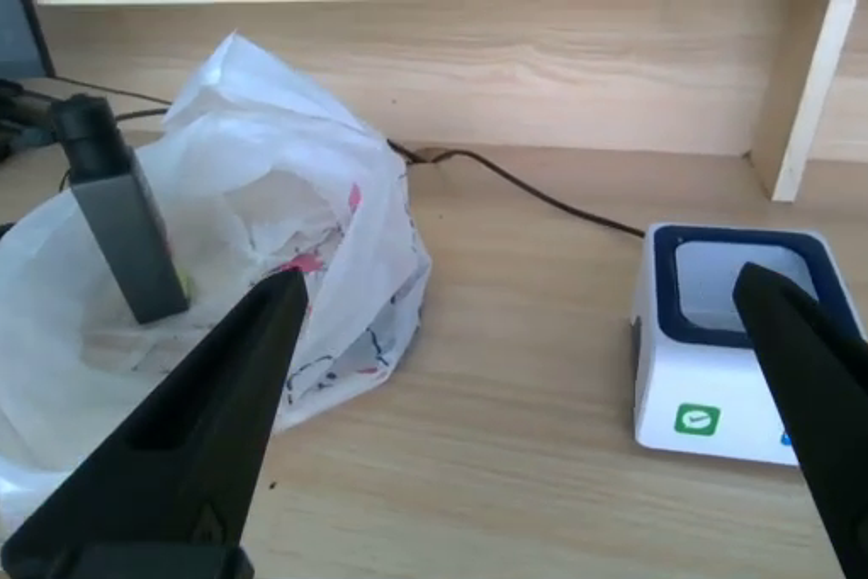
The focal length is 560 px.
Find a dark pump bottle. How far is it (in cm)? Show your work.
Pixel: (121, 214)
Endpoints: (73, 95), (160, 318)
Size in the image = sqrt((160 - 73)**2 + (318 - 95)**2) = 239 px
Actual size ~ 12.9 cm
Distance = focal length * actual size / size in the image = 560 * 12.9 / 239 = 30.2 cm
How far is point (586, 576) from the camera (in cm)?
22.5
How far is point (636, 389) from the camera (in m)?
0.284
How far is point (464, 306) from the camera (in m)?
0.365
